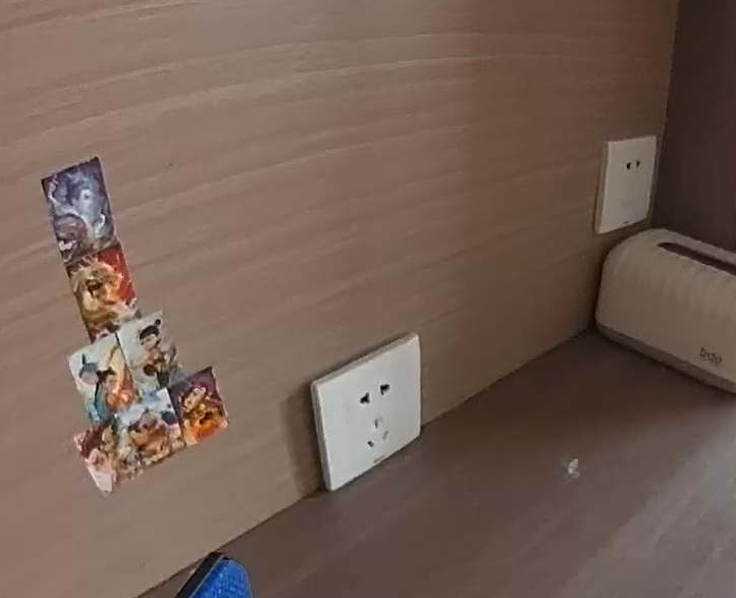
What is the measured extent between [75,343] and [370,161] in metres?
0.19

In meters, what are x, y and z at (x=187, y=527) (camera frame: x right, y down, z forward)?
(-0.113, 0.131, 0.348)

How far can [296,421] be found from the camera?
382mm

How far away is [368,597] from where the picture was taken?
0.33 m

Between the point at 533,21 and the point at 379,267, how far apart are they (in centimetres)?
20.0

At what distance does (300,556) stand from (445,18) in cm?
33.5

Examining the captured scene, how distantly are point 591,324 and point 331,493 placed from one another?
316mm

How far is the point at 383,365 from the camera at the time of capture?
402 millimetres

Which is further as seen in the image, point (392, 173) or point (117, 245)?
point (392, 173)

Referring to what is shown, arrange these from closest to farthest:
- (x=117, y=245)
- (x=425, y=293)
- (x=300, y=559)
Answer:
(x=117, y=245)
(x=300, y=559)
(x=425, y=293)

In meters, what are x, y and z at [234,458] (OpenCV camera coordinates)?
(-0.081, 0.092, 0.359)

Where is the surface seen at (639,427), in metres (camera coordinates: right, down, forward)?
(0.208, 0.097, 0.443)

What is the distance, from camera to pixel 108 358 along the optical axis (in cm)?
28.9

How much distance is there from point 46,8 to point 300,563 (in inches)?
12.83

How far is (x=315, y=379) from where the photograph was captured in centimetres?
37.7

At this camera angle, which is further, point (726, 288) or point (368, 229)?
point (726, 288)

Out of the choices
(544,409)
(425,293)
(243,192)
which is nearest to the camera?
(243,192)

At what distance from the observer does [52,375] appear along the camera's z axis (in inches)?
10.67

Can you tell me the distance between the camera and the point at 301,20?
0.29 m

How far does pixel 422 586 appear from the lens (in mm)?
332

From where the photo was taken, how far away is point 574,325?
562 millimetres

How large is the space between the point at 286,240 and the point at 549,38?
0.787 ft

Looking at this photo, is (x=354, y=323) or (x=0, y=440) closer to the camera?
(x=0, y=440)
